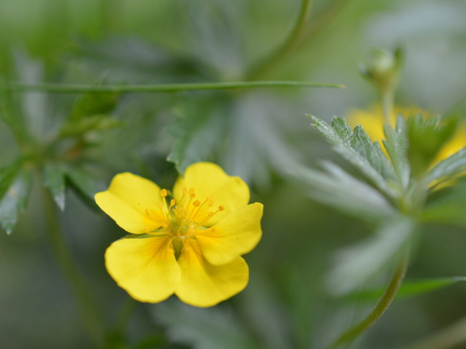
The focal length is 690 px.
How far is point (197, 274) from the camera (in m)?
0.070
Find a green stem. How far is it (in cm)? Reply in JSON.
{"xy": [74, 276], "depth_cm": 9.1}
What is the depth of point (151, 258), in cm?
7.1
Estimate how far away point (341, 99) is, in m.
0.115
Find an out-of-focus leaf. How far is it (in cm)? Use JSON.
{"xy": [136, 61], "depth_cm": 9.4}
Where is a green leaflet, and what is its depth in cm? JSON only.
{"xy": [343, 191], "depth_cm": 7.1}
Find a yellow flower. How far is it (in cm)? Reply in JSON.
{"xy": [182, 235], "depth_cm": 7.5}
